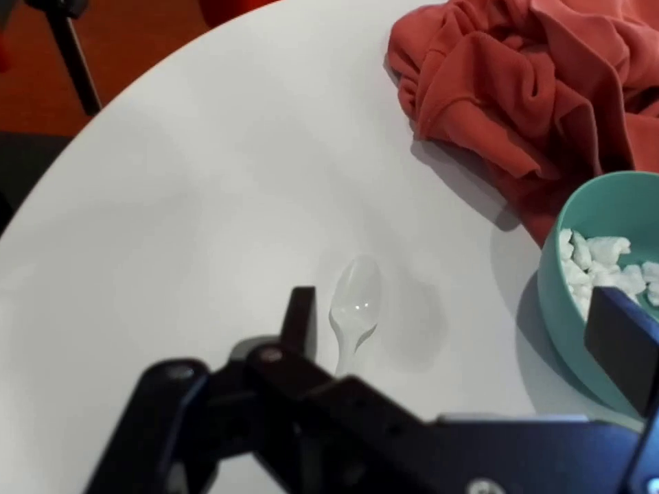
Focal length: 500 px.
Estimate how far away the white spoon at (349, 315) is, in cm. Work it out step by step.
Actual size ~ 3.2 cm
Endpoints: (329, 314), (379, 318)
Apparent size = sqrt((379 - 329)**2 + (318 - 314)**2) = 50 px
Depth = focal length * actual size / apparent size = 500 * 3.2 / 50 = 32.0 cm
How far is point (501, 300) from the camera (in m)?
0.346
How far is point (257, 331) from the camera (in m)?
0.297
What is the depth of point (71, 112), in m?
1.391
